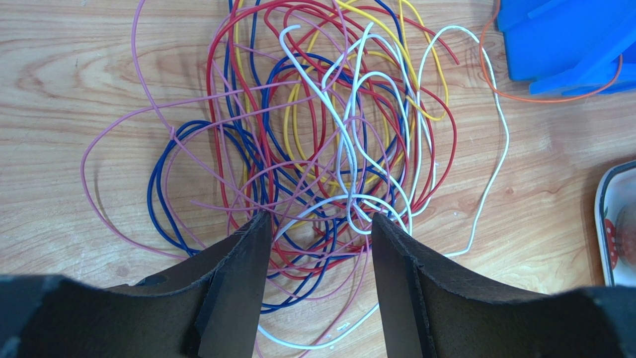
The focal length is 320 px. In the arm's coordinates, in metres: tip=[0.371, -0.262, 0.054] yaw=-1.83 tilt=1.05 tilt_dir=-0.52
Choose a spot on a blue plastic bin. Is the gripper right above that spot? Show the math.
Blue plastic bin: pixel (568, 36)
Spot straight below the gripper: (295, 222)
Offset right in the image ≈ 0.180 m
Offset up in the image ≈ 0.128 m
Image right, in the arm's axes = (cos(yaw), sin(yaw)) = (cos(-1.83), sin(-1.83)) = (-0.256, -0.967)
Image up, in the arm's axes = (-sin(yaw), cos(yaw)) = (0.967, -0.256)
Move = offset right × image right + offset up × image up = 0.180 × (-0.256, -0.967) + 0.128 × (0.967, -0.256) = (0.078, -0.207) m
New position = tip + move = (0.371, -0.262) + (0.078, -0.207) = (0.449, -0.469) m
Distance to move = √(0.078² + (-0.207)²) = 0.221 m
Lined up (within 0.02 m)? 0.221 ≥ 0.02, so no
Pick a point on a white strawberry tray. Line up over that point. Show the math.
White strawberry tray: pixel (617, 187)
Spot straight below the gripper: (295, 222)
Offset right in the image ≈ 0.333 m
Offset up in the image ≈ 0.035 m
Image right, in the arm's axes = (cos(yaw), sin(yaw)) = (cos(-1.83), sin(-1.83)) = (-0.256, -0.967)
Image up, in the arm's axes = (-sin(yaw), cos(yaw)) = (0.967, -0.256)
Move = offset right × image right + offset up × image up = 0.333 × (-0.256, -0.967) + 0.035 × (0.967, -0.256) = (-0.051, -0.331) m
New position = tip + move = (0.371, -0.262) + (-0.051, -0.331) = (0.320, -0.593) m
Distance to move = √((-0.051)² + (-0.331)²) = 0.335 m
Lined up to begin with (within 0.02 m)? 0.335 ≥ 0.02, so no
